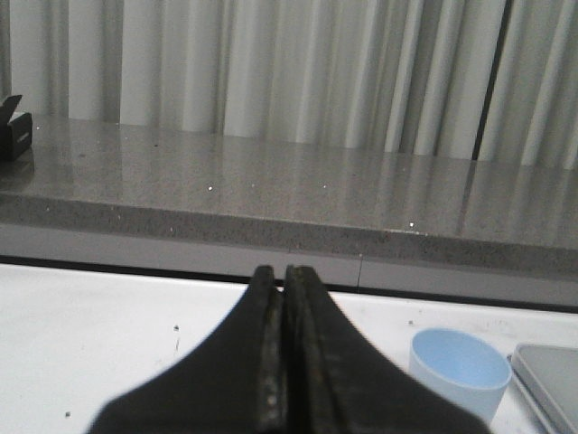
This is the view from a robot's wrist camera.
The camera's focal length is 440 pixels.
[INFO] the spot at (107, 54) depth: 44.0 in
[INFO] point-to-point distance the spot at (138, 321)–the spot at (29, 54): 34.9 in
[INFO] depth reading for the spot at (335, 267): 23.7 in
[INFO] distance camera to the spot at (557, 92): 43.6 in
[INFO] viewer distance to the spot at (59, 50): 43.7 in
[INFO] estimated 3D distance, the spot at (335, 267) to the spot at (59, 50): 36.7 in
[INFO] the spot at (417, 33) vs the spot at (138, 321) farther: the spot at (417, 33)
